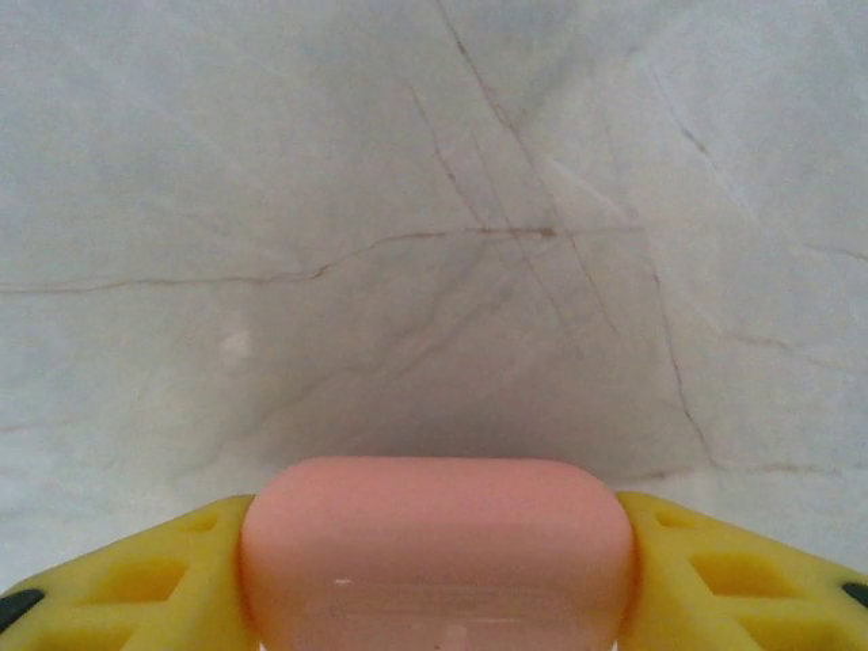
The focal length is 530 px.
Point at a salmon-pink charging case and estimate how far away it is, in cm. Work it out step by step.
Position in the image: (448, 555)
Endpoints: (242, 554), (632, 554)
Span in pixels = 632 - 242 = 390 px
True span ≈ 5.3 cm
Distance = focal length · true span / span in pixels = 530 · 5.3 / 390 = 7.2 cm
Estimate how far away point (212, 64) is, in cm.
7.2
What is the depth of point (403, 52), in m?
0.071
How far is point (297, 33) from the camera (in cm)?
7.0
